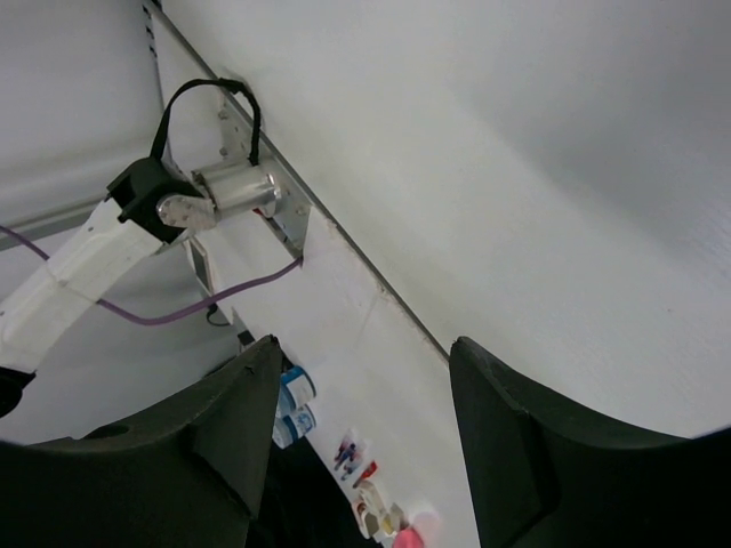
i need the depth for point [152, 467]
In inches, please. 2.4 in
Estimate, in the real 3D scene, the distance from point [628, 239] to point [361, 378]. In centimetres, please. 41.7 cm
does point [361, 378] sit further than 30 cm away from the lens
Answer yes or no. yes
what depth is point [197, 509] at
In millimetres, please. 75 mm
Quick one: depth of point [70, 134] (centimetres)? 74.2 cm
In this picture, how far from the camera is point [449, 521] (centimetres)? 57.2 cm
